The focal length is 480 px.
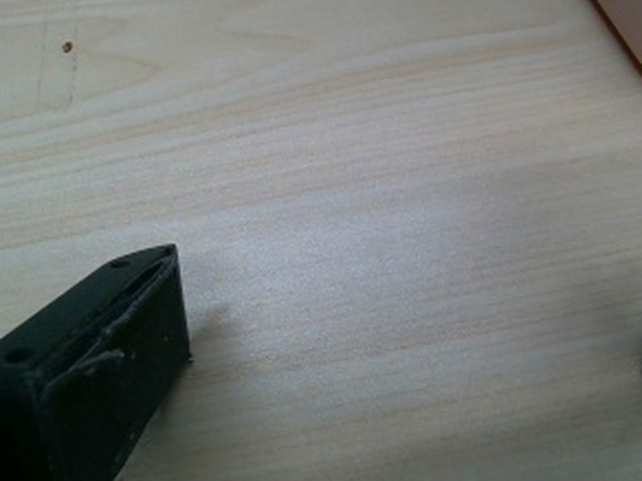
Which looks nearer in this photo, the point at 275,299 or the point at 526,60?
the point at 275,299

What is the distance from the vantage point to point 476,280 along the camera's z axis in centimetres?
10.0

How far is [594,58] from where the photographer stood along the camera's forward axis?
123mm

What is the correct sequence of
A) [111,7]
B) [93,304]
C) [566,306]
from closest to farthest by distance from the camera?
[93,304], [566,306], [111,7]

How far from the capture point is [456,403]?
90mm

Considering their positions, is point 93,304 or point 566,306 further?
point 566,306

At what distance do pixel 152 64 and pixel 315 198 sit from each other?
0.06 meters

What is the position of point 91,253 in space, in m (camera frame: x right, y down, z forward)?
(-0.051, 0.003, 0.113)

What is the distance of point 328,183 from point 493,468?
70 mm

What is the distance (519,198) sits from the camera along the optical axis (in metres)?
0.11

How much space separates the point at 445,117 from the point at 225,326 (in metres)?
0.07

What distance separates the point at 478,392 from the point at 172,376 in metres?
0.06

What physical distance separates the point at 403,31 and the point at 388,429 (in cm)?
10.6

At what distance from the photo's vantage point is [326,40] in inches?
5.32

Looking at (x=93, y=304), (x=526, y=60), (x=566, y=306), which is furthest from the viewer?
(x=526, y=60)

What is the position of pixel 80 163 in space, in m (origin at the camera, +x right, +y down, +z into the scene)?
(-0.059, -0.019, 0.124)

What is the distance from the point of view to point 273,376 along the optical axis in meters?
0.10

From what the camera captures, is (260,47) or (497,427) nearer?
(497,427)

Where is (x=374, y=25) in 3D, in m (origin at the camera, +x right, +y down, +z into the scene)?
(0.016, -0.062, 0.136)

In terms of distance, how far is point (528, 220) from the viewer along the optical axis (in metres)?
0.10

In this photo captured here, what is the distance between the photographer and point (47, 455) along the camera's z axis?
58 millimetres

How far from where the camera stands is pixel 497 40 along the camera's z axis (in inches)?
5.06

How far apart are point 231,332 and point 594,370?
7.4cm
